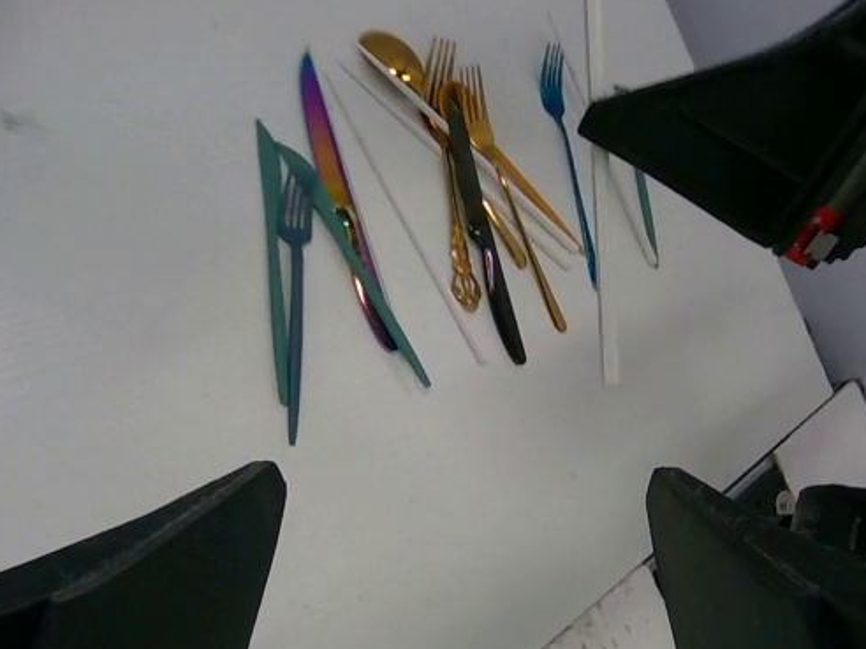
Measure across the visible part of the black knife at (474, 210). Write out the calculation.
Physical span ≈ 20.2 cm
Edge pixels: (447, 104), (515, 363)
Apparent span = √((515 - 447)² + (363 - 104)²) = 268 px
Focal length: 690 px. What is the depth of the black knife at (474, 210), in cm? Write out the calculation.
Distance from the camera = focal length · physical span / apparent span = 690 · 20.2 / 268 = 52.0 cm
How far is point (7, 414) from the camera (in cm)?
34.7
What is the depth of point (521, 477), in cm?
50.9
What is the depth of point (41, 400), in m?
0.356
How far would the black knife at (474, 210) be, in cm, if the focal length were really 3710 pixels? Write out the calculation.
Distance from the camera = focal length · physical span / apparent span = 3710 · 20.2 / 268 = 279.6 cm
